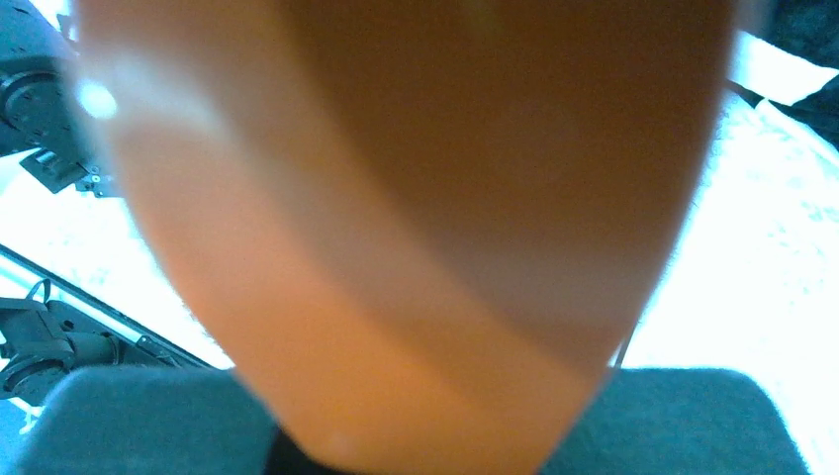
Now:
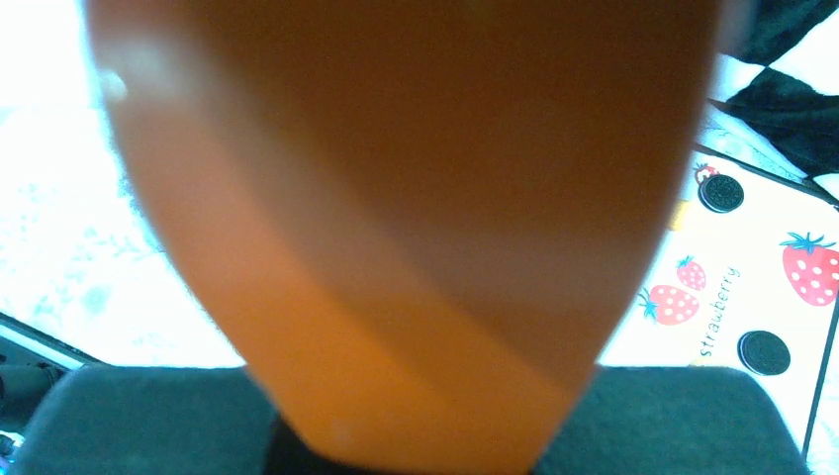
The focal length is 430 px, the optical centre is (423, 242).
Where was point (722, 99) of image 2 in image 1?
[788, 102]
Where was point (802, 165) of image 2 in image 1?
out of view
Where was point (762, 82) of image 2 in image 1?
[836, 87]
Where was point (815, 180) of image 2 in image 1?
out of view
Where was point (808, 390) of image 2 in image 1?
out of view
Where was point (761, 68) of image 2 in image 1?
[837, 72]
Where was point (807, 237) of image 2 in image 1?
out of view
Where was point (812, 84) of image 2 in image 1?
out of view
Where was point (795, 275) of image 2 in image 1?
out of view
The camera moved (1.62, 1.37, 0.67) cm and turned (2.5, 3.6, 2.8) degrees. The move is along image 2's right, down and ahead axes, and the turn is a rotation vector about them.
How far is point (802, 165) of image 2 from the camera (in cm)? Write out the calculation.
Match in image 1: out of view, so can't triangulate
Depth by eye: about 47.9 cm
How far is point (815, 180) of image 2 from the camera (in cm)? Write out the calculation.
Match in image 1: out of view, so can't triangulate
Depth by eye: about 48.5 cm
